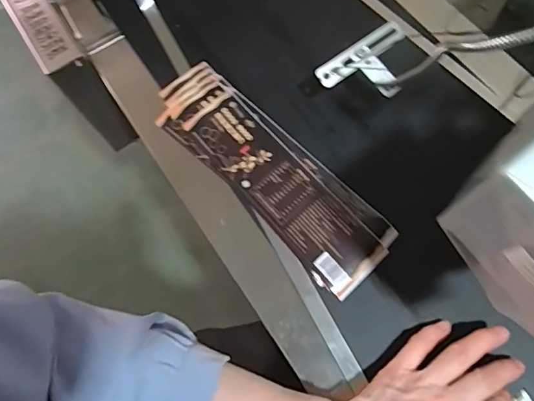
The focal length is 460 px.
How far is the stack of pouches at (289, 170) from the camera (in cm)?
47.6
